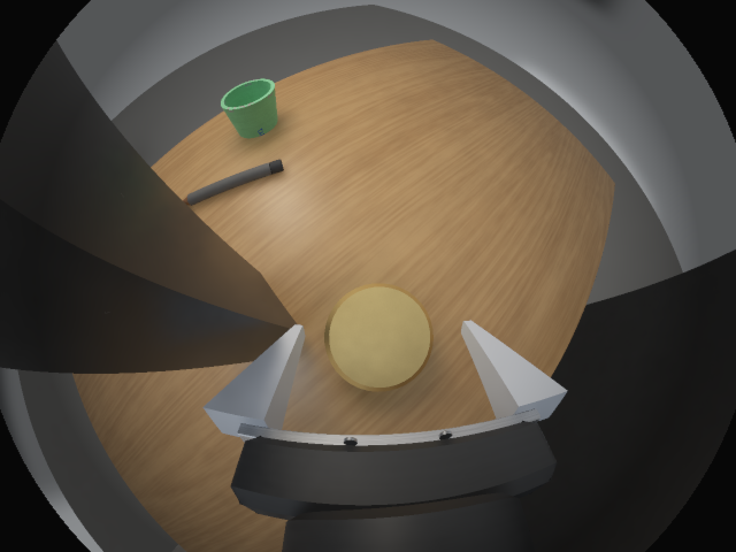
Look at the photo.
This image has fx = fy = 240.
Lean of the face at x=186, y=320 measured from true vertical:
0 deg
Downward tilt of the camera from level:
74 deg
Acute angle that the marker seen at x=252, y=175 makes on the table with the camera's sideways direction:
19 deg
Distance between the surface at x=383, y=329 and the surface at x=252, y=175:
8.5 inches
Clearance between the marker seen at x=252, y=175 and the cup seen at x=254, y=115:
2.7 inches
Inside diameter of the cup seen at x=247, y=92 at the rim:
2.5 inches
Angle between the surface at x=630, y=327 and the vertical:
0 deg
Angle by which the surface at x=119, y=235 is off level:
90 deg
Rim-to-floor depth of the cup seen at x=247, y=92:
2.2 inches
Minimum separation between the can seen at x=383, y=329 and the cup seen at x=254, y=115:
9.7 inches
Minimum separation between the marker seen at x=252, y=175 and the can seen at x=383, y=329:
6.4 inches
